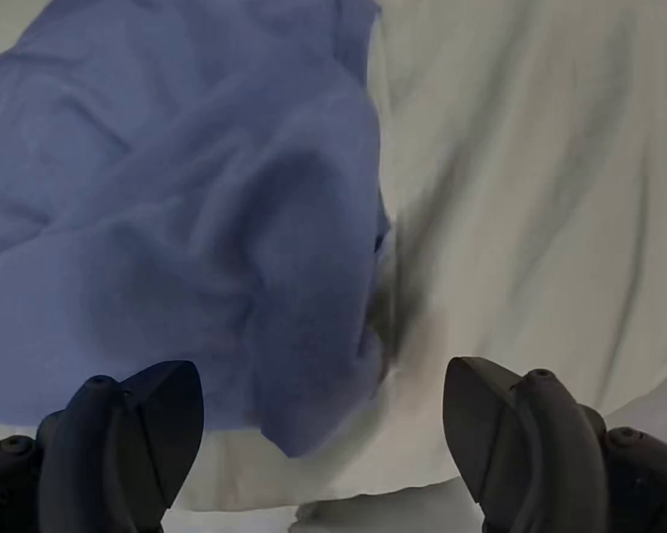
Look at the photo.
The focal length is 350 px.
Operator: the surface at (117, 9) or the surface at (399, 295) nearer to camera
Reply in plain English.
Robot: The surface at (399, 295), by the look of it.
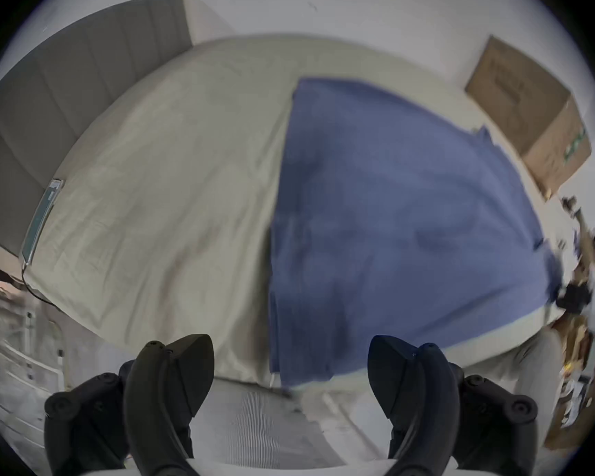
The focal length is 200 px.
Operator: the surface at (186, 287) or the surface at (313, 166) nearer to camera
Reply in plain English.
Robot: The surface at (186, 287), by the look of it.
